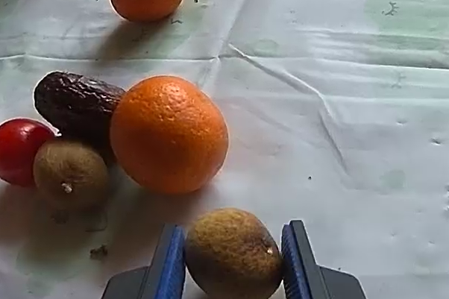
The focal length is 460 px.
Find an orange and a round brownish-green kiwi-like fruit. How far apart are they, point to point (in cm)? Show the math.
Orange: pixel (168, 136), depth ~ 13.7 cm
Round brownish-green kiwi-like fruit: pixel (230, 253), depth ~ 11.0 cm
Difference in the image plane ~ 3.4 cm
Depth difference = 13.7 - 11.0 = 2.7 cm
Straight-line distance = sqrt(difference in the image plane**2 + depth difference**2) = sqrt(3.4**2 + 2.7**2) = 4.3 cm
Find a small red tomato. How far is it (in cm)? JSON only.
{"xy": [15, 142], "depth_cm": 16.3}
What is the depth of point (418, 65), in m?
0.17
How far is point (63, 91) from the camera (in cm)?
15.7
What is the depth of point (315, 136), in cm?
15.8
